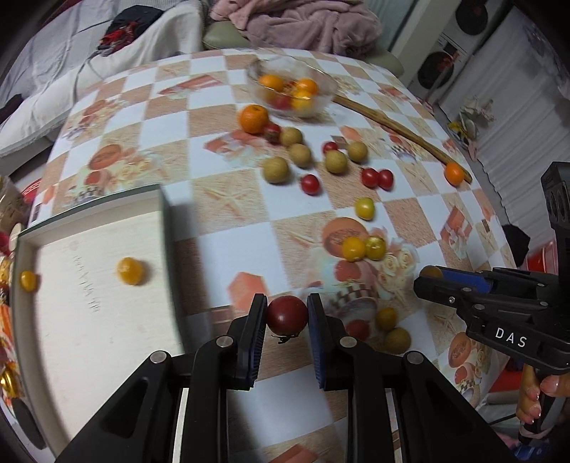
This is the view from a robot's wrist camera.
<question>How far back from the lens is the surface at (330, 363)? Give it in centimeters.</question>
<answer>I'd say 7.2 centimeters.</answer>
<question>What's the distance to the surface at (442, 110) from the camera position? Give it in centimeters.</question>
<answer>About 183.4 centimeters.</answer>
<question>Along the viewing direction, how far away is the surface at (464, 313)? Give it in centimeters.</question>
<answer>That's 9.6 centimeters.</answer>
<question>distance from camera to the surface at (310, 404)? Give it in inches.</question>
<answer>Somewhere near 5.6 inches.</answer>
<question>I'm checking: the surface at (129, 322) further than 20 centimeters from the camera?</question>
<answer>no</answer>
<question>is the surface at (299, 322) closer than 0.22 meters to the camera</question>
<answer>yes</answer>
